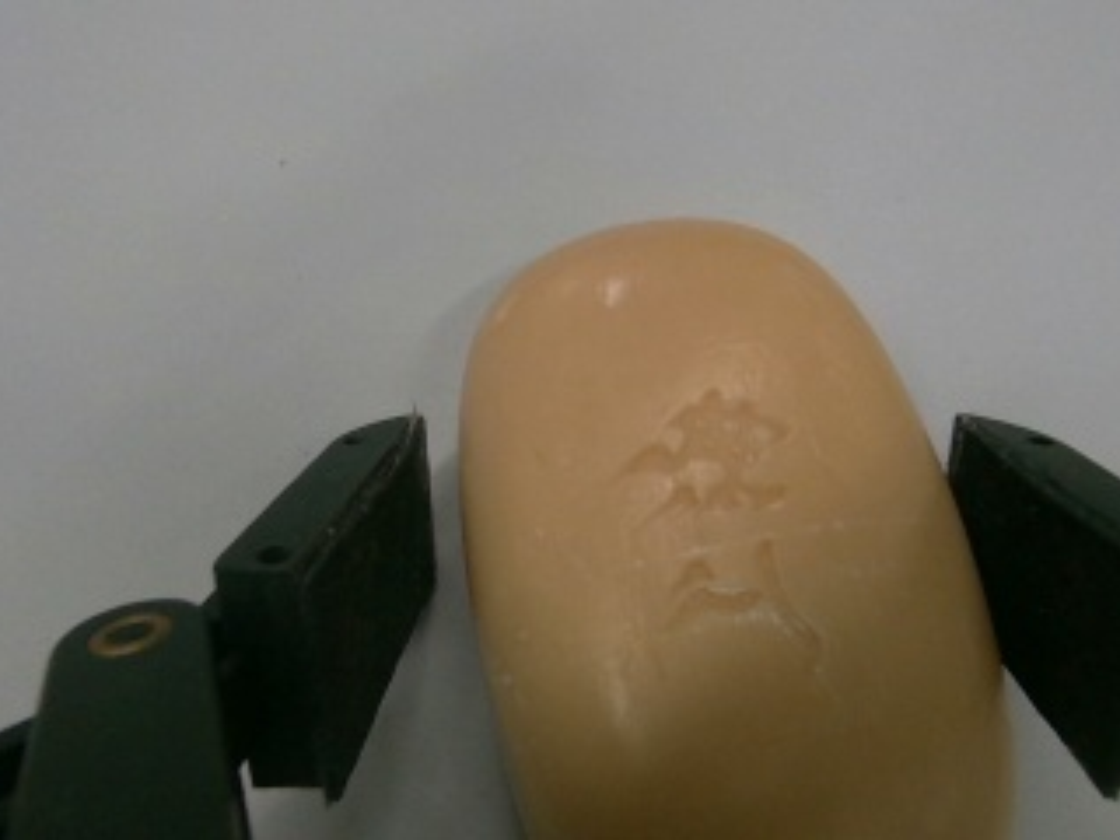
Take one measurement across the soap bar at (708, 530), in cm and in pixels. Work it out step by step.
True size ≈ 5.3 cm
Edge pixels: (467, 530), (960, 530)
Apparent size = 960 - 467 = 493 px
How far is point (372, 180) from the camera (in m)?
0.125
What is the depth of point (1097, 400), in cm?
11.3
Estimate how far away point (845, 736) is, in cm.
7.2
